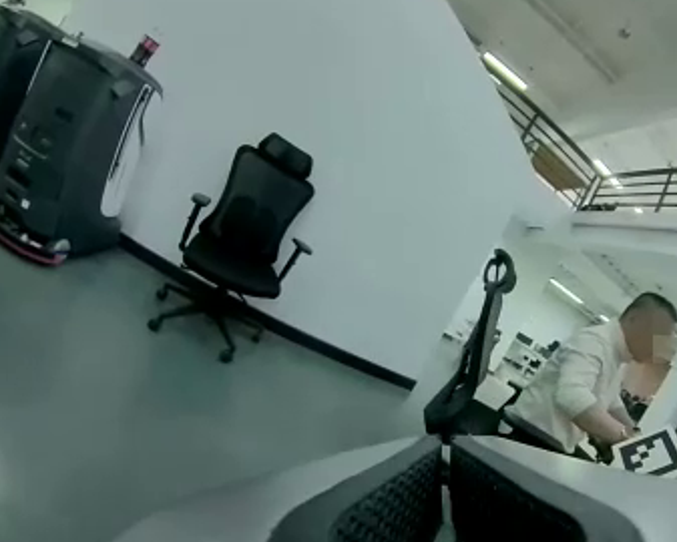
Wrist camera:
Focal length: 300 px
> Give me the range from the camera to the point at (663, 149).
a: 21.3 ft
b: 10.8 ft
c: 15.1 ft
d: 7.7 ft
b
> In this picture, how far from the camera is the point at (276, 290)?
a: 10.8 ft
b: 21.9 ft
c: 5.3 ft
c
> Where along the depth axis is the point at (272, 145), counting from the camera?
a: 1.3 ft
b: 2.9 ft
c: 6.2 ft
c
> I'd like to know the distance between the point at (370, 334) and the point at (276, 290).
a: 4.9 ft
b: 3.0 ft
b
